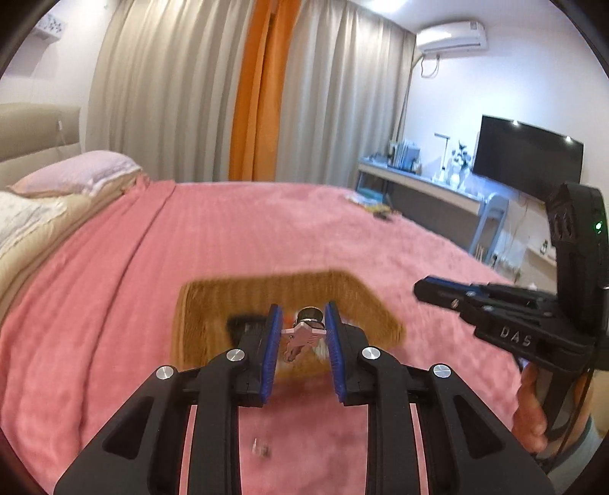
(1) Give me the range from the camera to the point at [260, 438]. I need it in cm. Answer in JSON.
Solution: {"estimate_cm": 18.5}
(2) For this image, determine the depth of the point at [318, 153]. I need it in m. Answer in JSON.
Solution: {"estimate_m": 2.050}
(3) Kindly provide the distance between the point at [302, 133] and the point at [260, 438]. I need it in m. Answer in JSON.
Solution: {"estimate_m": 2.163}
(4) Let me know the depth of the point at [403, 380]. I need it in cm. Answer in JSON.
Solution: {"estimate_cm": 6.3}
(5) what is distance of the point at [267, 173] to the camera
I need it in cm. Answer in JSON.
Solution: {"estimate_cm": 197.2}
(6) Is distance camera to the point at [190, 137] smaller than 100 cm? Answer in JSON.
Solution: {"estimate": false}
